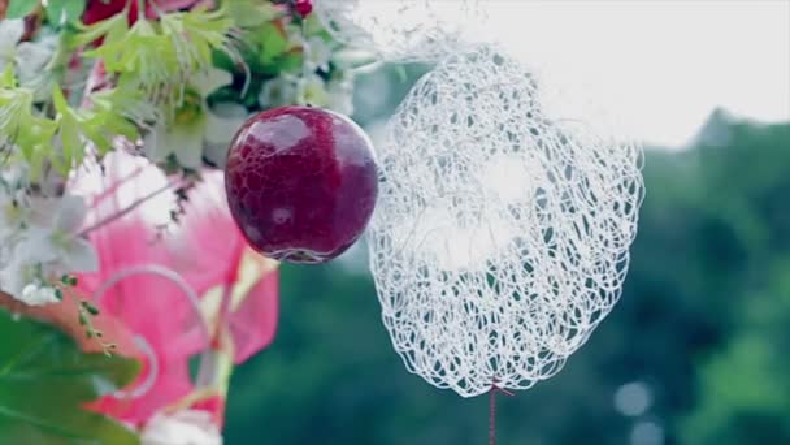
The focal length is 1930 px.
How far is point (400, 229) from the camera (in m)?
1.005
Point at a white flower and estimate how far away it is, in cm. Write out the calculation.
Pixel: (196, 125)
Edges: (160, 161), (230, 76)
Span in the image = sqrt((230 - 160)^2 + (161 - 76)^2) = 110 px
Physical span ≈ 6.0 cm
Depth = focal length * physical span / span in the image = 1930 * 6.0 / 110 = 105.3 cm
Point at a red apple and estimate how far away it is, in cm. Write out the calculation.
Pixel: (300, 182)
Edges: (280, 108), (322, 262)
Span in the image = sqrt((322 - 280)^2 + (262 - 108)^2) = 160 px
Physical span ≈ 7.5 cm
Depth = focal length * physical span / span in the image = 1930 * 7.5 / 160 = 90.5 cm
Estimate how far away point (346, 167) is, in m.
0.915
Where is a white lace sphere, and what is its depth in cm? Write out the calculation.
Pixel: (496, 225)
Edges: (489, 389), (499, 51)
Span in the image = sqrt((499 - 489)^2 + (389 - 51)^2) = 338 px
Physical span ≈ 16.8 cm
Depth = focal length * physical span / span in the image = 1930 * 16.8 / 338 = 95.9 cm
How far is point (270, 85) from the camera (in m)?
1.055
